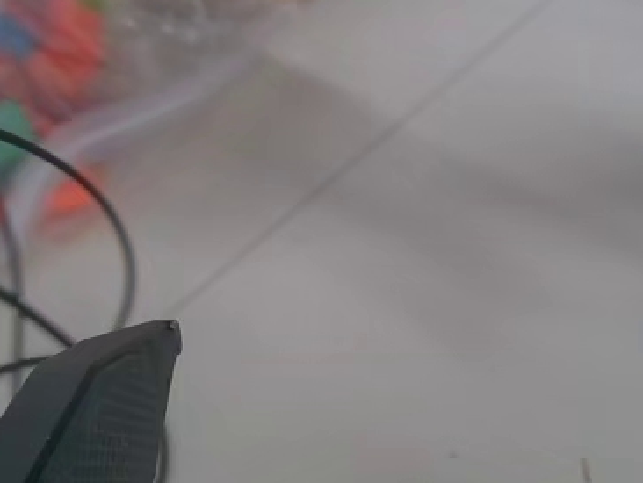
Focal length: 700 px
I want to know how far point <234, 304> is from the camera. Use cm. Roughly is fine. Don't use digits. thirty-six centimetres
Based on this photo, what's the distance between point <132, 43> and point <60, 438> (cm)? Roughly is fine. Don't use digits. forty-three centimetres
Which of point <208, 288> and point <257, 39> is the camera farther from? point <257, 39>
